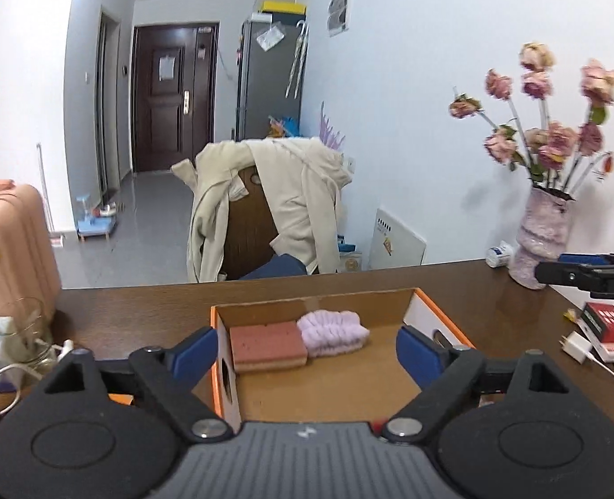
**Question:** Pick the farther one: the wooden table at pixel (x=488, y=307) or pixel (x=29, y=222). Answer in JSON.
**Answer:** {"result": "wooden table at pixel (x=488, y=307)"}

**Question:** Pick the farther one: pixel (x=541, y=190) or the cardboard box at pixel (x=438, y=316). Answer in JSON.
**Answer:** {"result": "pixel (x=541, y=190)"}

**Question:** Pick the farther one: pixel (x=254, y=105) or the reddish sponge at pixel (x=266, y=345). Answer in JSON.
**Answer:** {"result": "pixel (x=254, y=105)"}

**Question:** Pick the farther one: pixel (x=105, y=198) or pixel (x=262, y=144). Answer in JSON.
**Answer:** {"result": "pixel (x=105, y=198)"}

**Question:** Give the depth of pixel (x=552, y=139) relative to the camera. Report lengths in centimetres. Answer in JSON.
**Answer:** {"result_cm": 48.9}

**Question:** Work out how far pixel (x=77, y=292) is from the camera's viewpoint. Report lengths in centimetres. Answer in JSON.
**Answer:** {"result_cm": 53.9}

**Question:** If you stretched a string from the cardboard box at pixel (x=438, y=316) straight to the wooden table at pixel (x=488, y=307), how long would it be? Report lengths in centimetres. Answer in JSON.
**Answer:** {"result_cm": 22.4}

